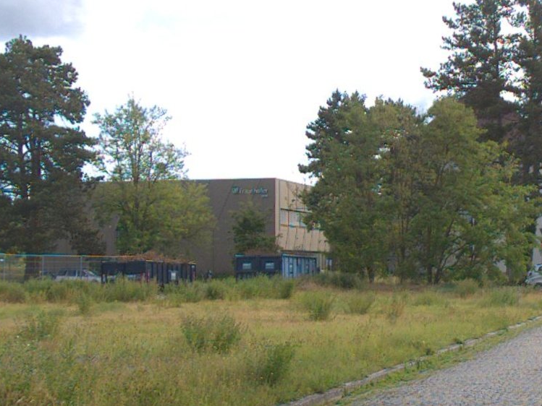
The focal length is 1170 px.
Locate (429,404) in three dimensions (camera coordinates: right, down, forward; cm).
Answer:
(182, 222, 1330)

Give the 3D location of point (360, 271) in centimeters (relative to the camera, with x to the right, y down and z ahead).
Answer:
(492, 361, 6413)

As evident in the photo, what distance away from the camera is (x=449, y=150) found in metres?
62.5

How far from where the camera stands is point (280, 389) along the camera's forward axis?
44.0 feet

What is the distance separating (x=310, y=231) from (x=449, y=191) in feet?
26.5

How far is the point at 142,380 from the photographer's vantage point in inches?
487

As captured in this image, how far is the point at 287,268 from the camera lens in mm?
58273

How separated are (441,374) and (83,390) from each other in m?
8.45

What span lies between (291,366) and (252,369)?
541 mm

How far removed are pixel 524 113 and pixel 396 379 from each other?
6272 centimetres

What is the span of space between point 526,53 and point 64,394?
7222 cm

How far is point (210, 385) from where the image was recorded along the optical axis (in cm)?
1256

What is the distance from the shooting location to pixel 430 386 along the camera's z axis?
1534 cm

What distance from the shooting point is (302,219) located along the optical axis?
6478 cm

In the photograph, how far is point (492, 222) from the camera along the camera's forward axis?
62.6 metres

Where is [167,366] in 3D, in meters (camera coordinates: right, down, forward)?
(-1.21, 1.84, 13.88)

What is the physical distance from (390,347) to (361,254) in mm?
42978

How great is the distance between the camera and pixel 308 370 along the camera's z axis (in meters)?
15.3
